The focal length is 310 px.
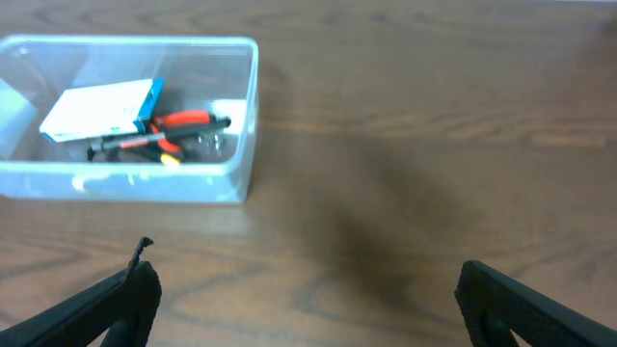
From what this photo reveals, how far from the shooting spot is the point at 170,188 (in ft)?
1.123

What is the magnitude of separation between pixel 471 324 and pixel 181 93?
0.452m

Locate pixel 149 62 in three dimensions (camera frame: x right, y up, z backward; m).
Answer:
(-0.201, 0.142, -0.400)

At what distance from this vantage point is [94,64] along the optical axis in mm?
401

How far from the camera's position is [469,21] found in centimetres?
55.5

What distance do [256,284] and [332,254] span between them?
85 millimetres

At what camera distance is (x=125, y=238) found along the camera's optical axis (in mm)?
349

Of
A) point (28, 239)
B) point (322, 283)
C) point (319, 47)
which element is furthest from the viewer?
point (319, 47)

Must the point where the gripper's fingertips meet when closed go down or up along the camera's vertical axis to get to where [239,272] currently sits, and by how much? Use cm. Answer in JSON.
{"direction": "down", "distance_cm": 7.1}

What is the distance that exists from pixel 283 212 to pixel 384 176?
0.433ft

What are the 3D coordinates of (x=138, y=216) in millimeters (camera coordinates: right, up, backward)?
(-195, -52, -363)

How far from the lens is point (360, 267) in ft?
1.088

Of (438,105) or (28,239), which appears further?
(438,105)

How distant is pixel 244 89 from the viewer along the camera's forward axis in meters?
0.432

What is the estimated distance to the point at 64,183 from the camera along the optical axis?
33.6 cm

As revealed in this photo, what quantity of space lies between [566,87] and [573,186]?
18.4 cm

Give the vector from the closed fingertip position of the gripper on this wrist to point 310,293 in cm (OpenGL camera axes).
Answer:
(0.5, -8.9, -22.4)

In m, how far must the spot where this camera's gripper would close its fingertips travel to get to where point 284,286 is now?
0.243

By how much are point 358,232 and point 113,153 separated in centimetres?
31.5

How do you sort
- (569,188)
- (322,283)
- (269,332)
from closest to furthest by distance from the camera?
(269,332)
(322,283)
(569,188)

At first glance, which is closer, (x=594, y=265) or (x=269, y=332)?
(x=269, y=332)

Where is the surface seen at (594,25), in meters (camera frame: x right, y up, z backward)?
(0.508, 0.258, -0.547)

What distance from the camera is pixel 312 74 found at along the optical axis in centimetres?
48.6

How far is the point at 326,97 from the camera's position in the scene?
460mm

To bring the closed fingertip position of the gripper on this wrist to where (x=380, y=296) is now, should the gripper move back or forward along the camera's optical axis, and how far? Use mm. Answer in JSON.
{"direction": "forward", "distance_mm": 222}

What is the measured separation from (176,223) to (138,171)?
0.277 ft
